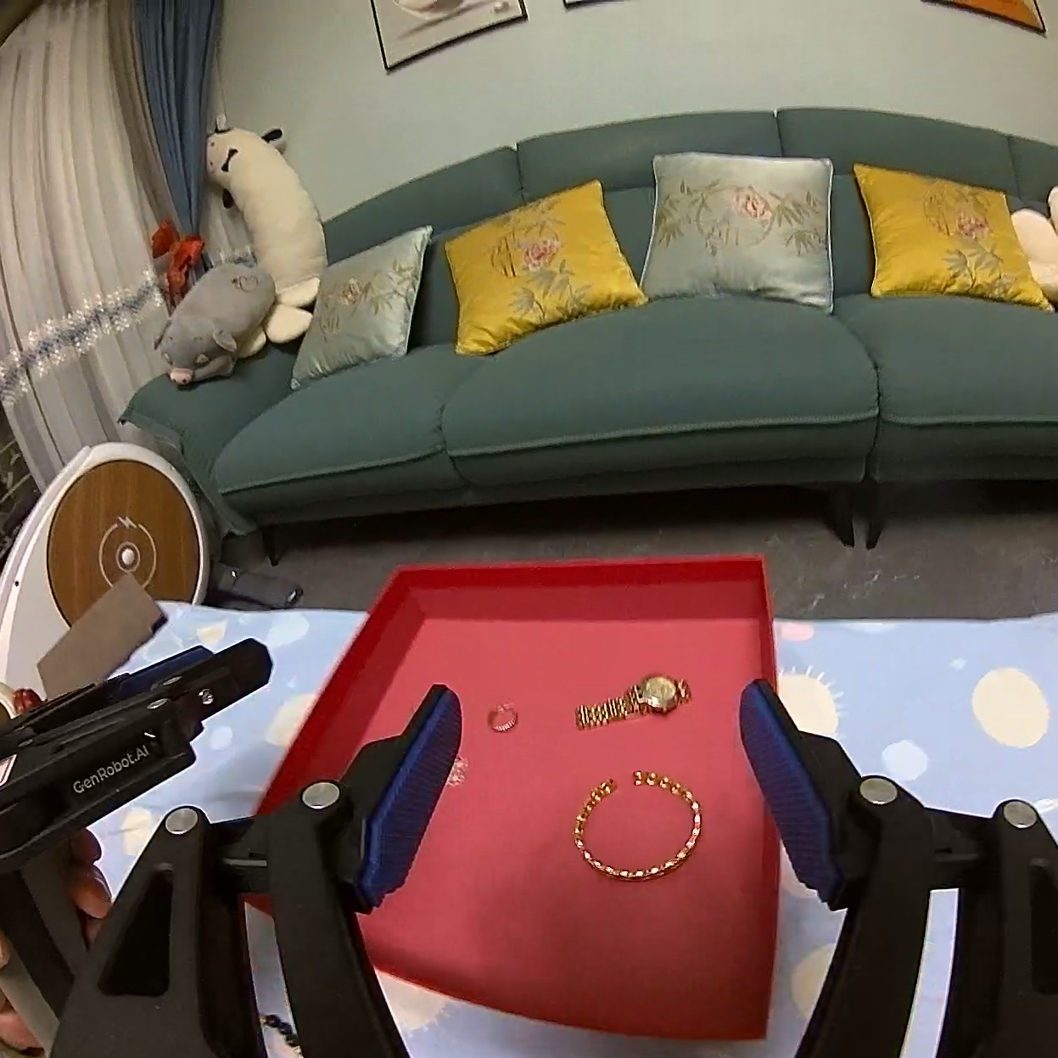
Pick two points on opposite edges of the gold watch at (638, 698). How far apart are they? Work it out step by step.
True size ≈ 6.3 cm
Edge pixels: (576, 710), (689, 689)
Size in the image = √((689 − 576)² + (710 − 689)²) = 115 px
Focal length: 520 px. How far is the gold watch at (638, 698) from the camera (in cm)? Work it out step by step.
Depth = focal length × true size ÷ size in the image = 520 × 6.3 ÷ 115 = 28.5 cm
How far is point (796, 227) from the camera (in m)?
0.87
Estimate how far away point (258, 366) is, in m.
1.17
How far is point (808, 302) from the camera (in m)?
0.91
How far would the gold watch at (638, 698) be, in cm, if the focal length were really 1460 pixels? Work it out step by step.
Depth = focal length × true size ÷ size in the image = 1460 × 6.3 ÷ 115 = 80.0 cm
